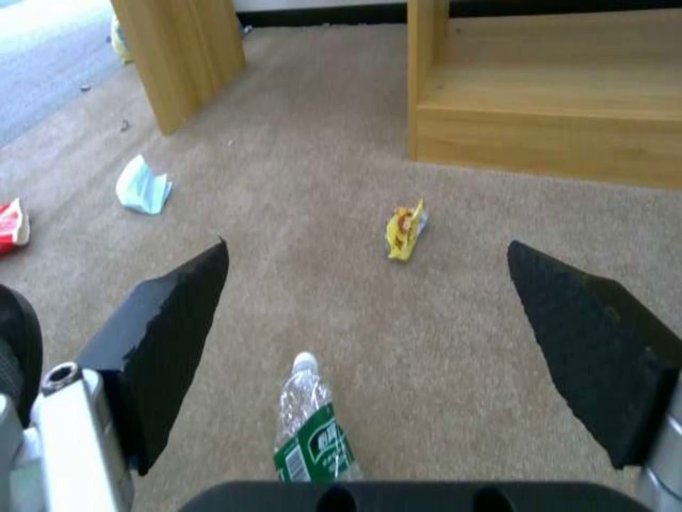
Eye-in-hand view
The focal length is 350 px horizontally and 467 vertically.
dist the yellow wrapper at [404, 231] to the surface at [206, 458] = 37 centimeters
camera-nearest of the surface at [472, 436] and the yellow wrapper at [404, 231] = The surface at [472, 436]
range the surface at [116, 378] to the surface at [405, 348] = 41 centimeters
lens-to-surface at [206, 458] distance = 41 centimeters
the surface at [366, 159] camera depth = 72 centimeters
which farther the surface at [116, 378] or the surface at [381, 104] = The surface at [381, 104]
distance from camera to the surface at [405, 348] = 45 centimeters
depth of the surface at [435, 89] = 66 centimeters
